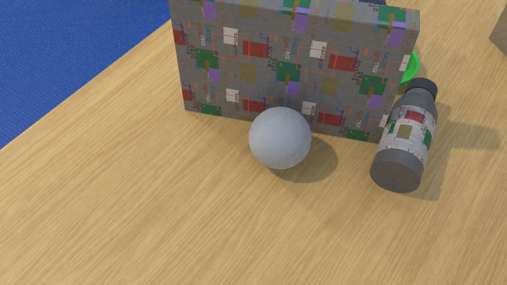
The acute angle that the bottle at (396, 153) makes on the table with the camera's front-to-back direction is 23 degrees.
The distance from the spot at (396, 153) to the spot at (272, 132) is 107 mm.
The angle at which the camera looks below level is 53 degrees.
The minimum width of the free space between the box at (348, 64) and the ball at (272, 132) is 7 mm.
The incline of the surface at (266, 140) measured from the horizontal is 50 degrees.
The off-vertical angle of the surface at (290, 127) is 67 degrees.
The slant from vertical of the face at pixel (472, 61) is 90 degrees.
